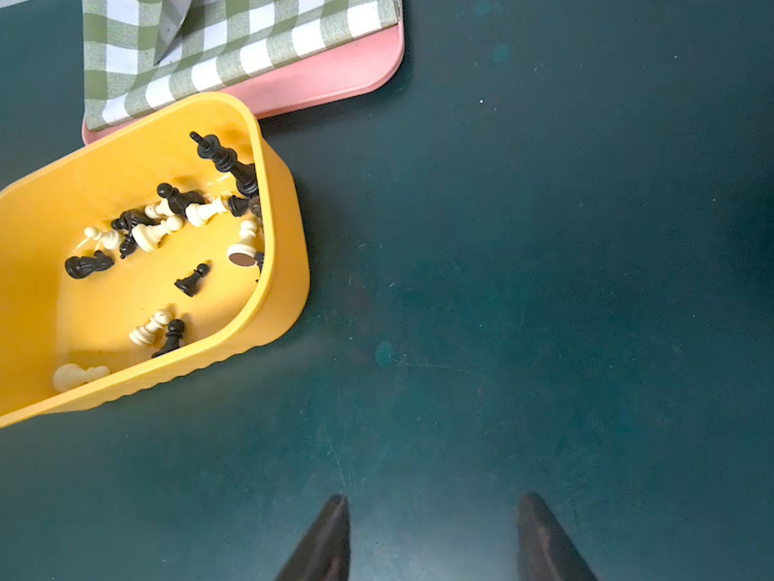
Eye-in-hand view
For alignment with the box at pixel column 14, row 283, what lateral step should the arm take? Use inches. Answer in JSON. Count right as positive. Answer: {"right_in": -12}
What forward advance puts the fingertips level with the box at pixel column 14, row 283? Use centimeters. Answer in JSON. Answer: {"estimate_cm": 22}
